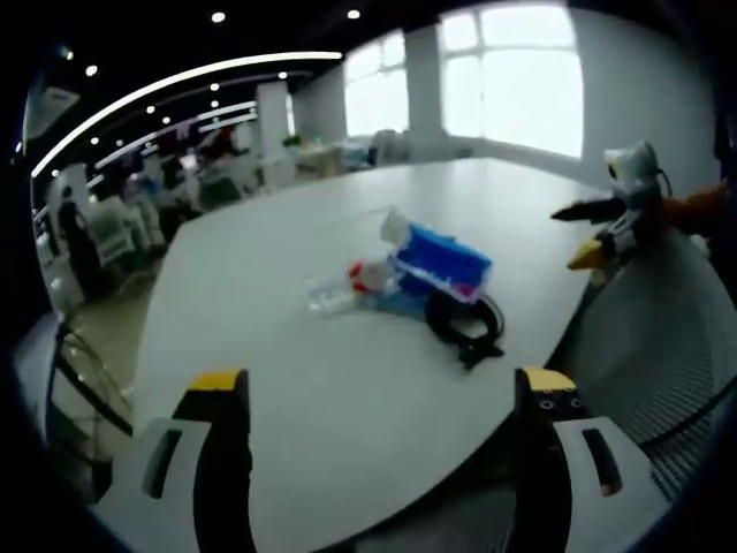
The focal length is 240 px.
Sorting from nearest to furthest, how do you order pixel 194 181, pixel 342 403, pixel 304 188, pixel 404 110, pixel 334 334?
pixel 342 403
pixel 334 334
pixel 304 188
pixel 194 181
pixel 404 110

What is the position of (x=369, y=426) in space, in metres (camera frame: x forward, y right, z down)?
(0.203, -0.010, 0.151)

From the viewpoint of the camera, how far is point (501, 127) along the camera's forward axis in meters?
2.082

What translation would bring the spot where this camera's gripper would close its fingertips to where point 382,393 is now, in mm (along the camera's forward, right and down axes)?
(111, 7, 78)

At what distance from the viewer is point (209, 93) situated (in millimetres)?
3305

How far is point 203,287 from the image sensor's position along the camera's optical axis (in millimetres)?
415

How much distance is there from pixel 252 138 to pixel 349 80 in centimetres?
259.9

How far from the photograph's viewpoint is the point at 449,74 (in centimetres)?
220.0

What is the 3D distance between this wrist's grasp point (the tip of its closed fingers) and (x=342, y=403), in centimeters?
13.8

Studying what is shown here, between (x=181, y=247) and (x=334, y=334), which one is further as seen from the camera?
(x=181, y=247)

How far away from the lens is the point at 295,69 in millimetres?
3788

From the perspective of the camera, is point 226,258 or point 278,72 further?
point 278,72

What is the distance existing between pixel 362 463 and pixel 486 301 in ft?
0.890

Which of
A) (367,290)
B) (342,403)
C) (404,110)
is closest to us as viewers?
(342,403)

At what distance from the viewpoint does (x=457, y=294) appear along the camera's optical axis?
0.303m

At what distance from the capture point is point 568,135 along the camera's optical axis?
152.2cm

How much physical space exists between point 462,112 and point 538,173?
1509 millimetres

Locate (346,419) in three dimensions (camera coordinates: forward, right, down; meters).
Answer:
(0.210, -0.033, 0.148)

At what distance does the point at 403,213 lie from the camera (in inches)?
26.61

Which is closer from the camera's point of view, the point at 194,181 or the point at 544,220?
the point at 544,220

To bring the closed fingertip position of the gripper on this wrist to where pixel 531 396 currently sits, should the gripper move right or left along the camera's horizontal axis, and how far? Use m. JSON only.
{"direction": "right", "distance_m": 0.064}

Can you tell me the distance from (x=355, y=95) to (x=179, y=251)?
4.477m

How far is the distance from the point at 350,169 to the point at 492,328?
2934 mm

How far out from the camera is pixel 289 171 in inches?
116.53

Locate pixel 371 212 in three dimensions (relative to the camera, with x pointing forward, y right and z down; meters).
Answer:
(0.697, -0.022, -0.169)

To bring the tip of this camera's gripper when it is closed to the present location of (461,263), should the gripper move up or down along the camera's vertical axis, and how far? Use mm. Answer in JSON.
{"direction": "up", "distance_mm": 61}

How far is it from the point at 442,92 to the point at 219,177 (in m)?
2.684
